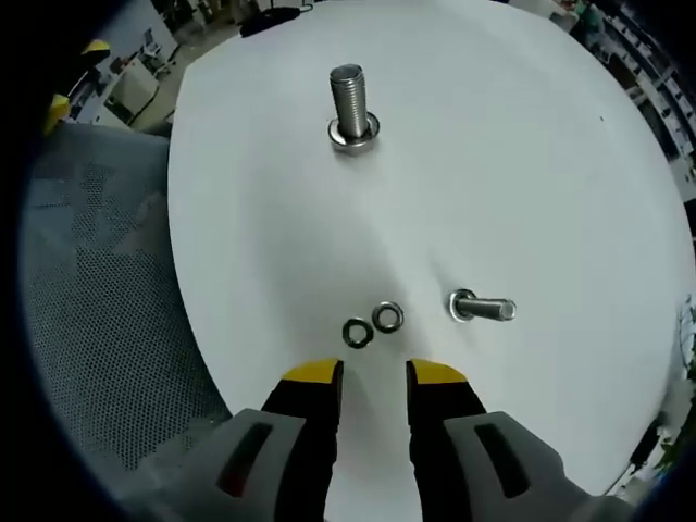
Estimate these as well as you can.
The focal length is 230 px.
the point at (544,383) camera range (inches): 4.8
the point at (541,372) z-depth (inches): 4.8
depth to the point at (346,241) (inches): 5.7
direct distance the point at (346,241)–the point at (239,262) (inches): 3.1
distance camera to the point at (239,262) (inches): 5.7
